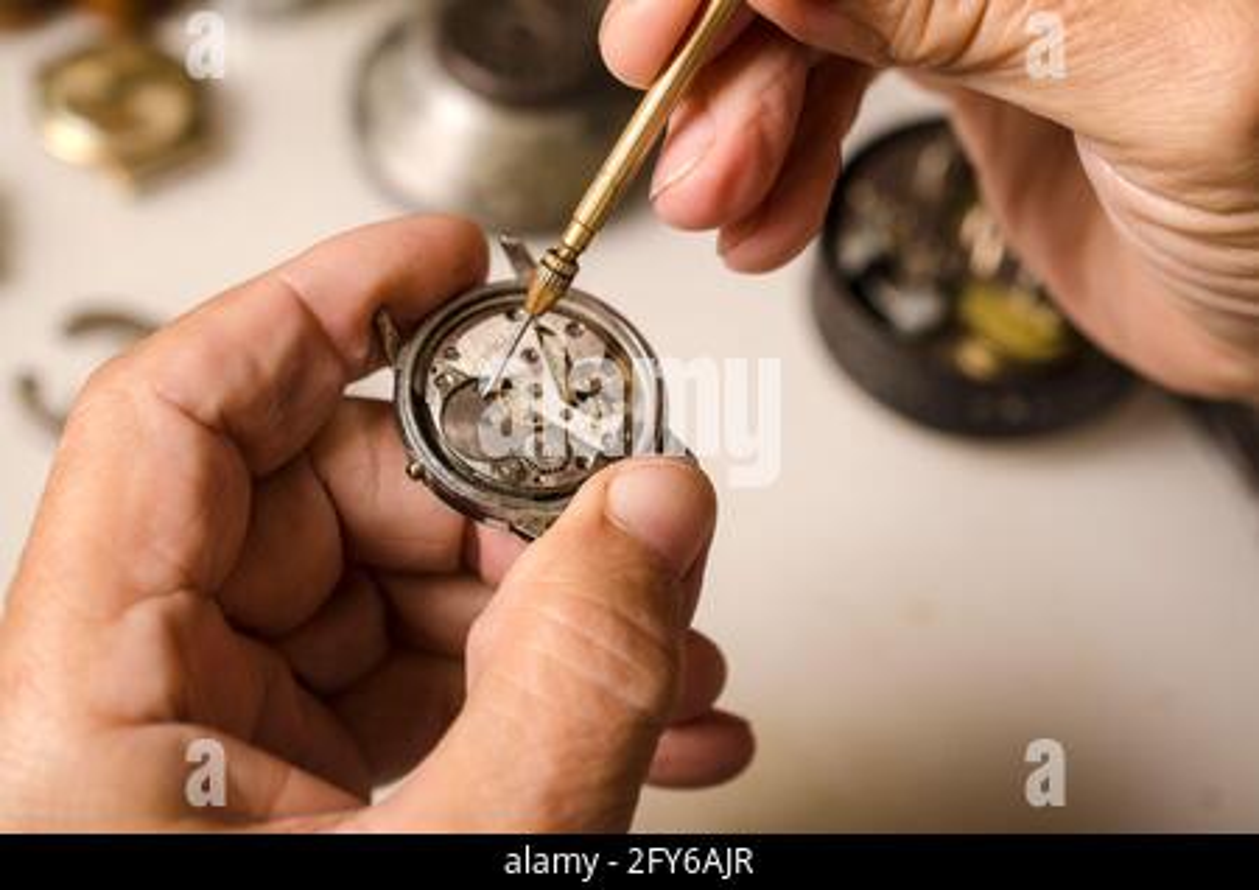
Which of the gold metal object at pixel x=121, y=110 and the wristwatch at pixel x=532, y=407 is the camera farther from?
I'd go with the gold metal object.
narrower than 10 millimeters, the wristwatch at pixel x=532, y=407? Yes or no?
No.
Please work out how wide the gold metal object at pixel x=121, y=110 is.
It's about 32 millimeters across.
Let me check the distance from the gold metal object at pixel x=121, y=110 to the wristwatch at pixel x=532, y=407.
Straight line: 159 millimeters.
